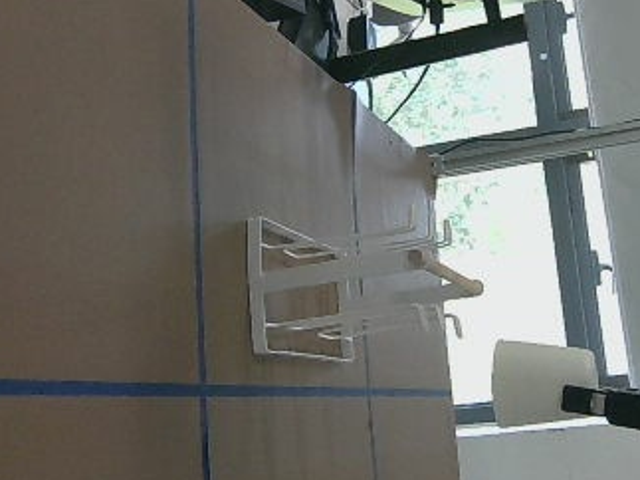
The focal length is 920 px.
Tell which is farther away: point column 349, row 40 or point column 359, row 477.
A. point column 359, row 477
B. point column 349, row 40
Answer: B
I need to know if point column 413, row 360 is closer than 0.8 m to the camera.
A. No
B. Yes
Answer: A
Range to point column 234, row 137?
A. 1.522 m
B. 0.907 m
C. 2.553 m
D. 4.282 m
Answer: B
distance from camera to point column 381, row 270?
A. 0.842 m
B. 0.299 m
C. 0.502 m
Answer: A
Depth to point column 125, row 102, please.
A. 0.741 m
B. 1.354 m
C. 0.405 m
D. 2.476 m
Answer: A
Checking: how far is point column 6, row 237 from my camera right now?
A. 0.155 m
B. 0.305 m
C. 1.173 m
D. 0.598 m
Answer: D
